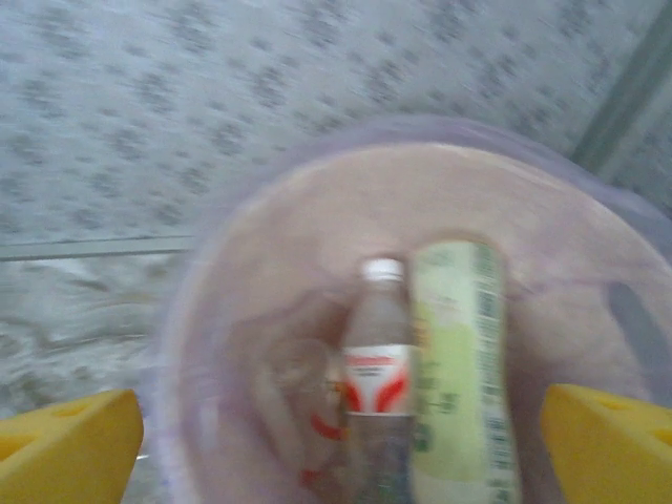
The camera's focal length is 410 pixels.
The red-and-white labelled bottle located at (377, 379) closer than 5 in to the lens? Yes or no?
no

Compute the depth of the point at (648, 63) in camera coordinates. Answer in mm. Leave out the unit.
389

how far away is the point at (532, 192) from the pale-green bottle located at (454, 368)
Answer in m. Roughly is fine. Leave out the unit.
0.12

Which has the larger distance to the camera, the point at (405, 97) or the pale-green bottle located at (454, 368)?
point at (405, 97)

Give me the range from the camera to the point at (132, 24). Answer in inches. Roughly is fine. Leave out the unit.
14

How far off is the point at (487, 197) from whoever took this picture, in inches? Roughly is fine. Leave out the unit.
11

